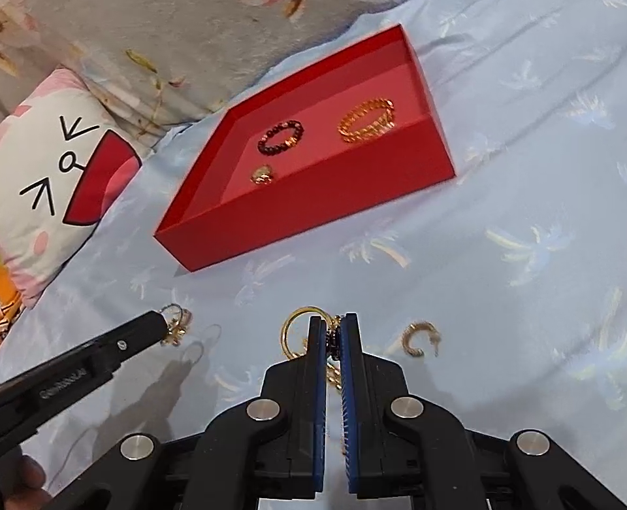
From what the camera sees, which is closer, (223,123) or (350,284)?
(350,284)

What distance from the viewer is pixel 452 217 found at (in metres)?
0.23

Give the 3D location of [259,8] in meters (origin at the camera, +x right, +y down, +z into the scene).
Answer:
(-0.086, -0.369, 0.528)

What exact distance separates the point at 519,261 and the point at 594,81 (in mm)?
178

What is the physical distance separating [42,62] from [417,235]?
85.4cm

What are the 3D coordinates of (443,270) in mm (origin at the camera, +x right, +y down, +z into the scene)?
(69, 9, 206)

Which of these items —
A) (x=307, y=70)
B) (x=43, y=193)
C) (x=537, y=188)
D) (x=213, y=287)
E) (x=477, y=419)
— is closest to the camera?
(x=477, y=419)

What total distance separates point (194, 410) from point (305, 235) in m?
0.15

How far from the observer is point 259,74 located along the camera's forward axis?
0.63 meters

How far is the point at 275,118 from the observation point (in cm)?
48.5

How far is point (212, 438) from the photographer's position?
2.82 inches

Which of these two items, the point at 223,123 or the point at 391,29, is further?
the point at 223,123

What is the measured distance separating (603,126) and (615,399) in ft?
0.59

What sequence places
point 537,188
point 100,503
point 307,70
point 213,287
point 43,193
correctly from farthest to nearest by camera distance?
point 43,193, point 307,70, point 213,287, point 537,188, point 100,503

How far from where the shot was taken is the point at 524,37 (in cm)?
30.8

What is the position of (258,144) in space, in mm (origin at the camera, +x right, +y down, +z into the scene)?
(-65, -129, 459)

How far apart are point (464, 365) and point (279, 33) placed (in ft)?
1.89

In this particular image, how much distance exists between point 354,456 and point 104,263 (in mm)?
515

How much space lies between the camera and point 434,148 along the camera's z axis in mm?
236

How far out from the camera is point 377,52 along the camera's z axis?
41.1 centimetres

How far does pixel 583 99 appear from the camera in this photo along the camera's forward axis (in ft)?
0.73

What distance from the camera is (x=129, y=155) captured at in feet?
2.19

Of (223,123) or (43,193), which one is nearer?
(223,123)
